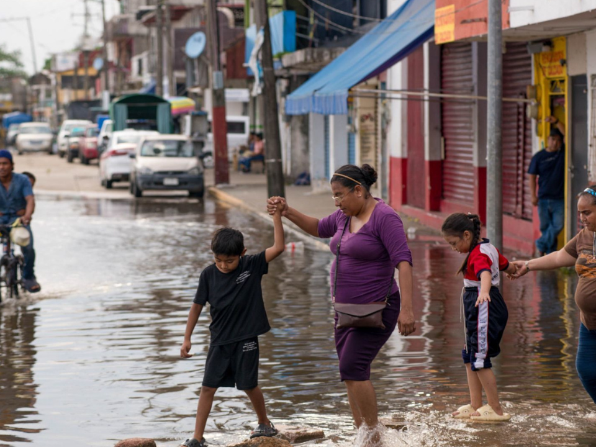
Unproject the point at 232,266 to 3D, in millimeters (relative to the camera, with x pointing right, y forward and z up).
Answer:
(-370, 6434, -244)

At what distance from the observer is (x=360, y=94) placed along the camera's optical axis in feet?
62.1

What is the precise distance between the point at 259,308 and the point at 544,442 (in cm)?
179

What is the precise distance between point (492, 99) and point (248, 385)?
7194mm

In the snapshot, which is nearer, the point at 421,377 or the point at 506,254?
the point at 421,377

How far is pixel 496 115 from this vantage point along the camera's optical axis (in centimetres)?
1283

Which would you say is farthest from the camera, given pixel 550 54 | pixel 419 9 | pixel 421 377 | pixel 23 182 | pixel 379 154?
pixel 379 154

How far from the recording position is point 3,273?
1272 cm

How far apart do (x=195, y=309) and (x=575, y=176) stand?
963 cm

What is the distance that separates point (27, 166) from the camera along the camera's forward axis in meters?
47.1

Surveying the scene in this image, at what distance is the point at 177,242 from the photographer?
18465mm

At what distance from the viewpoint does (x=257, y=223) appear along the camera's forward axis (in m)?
21.6

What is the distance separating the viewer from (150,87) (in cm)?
7178

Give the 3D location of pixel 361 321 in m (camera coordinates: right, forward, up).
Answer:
(0.34, 6.12, -0.53)

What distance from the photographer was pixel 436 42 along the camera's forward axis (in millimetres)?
16225

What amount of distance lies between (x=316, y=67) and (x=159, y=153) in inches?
190

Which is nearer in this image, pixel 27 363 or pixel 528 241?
pixel 27 363

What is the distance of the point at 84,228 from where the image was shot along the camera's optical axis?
20.9m

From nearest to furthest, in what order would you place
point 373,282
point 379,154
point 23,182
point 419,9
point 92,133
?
point 373,282
point 23,182
point 419,9
point 379,154
point 92,133

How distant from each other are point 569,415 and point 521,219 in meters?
10.5

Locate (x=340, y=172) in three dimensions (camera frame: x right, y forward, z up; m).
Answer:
(0.23, 6.20, 0.28)

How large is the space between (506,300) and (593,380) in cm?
524

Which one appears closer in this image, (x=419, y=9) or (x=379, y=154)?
(x=419, y=9)
